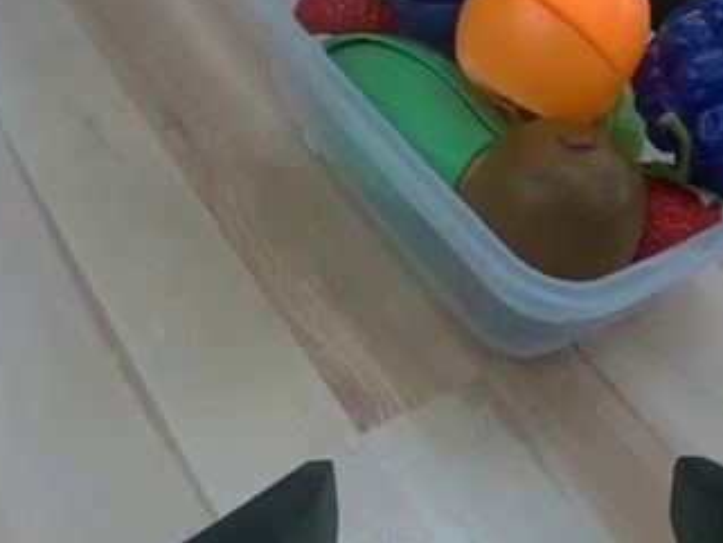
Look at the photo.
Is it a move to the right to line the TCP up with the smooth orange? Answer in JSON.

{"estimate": true}

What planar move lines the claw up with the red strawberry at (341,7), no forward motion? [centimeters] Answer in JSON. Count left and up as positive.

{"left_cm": 4.3, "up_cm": 8.0}

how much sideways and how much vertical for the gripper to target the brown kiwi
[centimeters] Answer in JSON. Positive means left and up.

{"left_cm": -1.8, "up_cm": 3.2}

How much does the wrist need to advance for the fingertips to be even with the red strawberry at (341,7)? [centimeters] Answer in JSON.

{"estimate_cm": 17.1}

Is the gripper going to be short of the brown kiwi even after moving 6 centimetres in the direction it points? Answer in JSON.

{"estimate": true}

